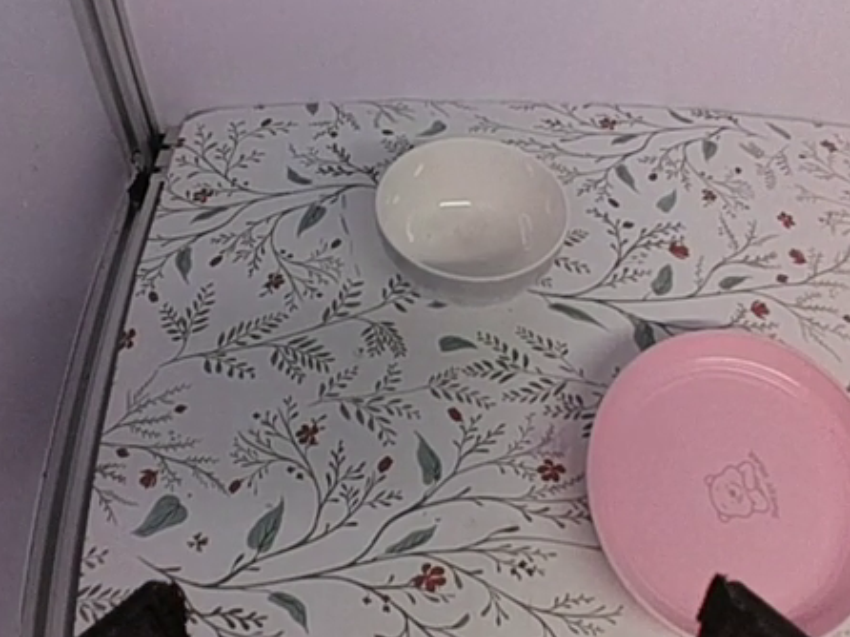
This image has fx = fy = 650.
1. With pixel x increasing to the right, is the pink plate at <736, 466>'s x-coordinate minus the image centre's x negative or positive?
positive
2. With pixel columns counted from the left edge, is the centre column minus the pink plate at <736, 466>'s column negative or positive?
negative
